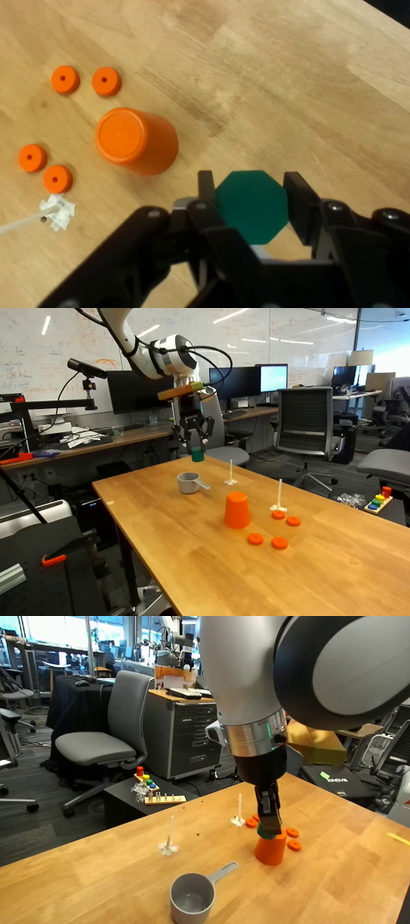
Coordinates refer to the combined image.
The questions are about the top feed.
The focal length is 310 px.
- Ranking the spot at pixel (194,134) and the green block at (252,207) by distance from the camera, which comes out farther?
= spot at pixel (194,134)
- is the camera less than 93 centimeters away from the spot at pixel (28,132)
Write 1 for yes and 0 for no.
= 1
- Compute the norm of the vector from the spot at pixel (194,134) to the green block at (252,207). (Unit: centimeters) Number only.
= 22.6
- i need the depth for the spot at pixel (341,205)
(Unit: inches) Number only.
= 5.1
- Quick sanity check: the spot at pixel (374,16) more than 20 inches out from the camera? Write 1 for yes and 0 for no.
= 0
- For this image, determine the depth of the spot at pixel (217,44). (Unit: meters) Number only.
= 0.381
